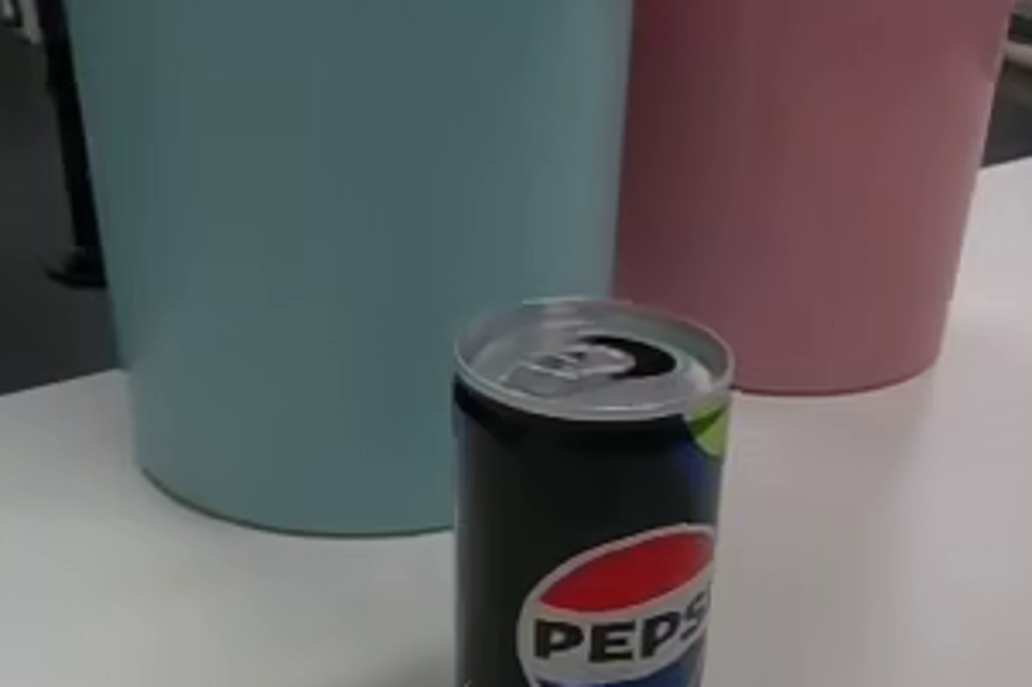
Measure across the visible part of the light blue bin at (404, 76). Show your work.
True span ~ 14.0 cm
Edges: (78, 47), (622, 96)
Span in pixels = sqrt((622 - 78)**2 + (96 - 47)**2) = 546 px
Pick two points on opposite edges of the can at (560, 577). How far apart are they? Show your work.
True span ~ 4.9 cm
Edges: (459, 577), (712, 577)
Span in pixels = 712 - 459 = 253 px
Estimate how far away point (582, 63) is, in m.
0.350
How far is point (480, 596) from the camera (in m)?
0.255
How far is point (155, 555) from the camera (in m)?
0.369
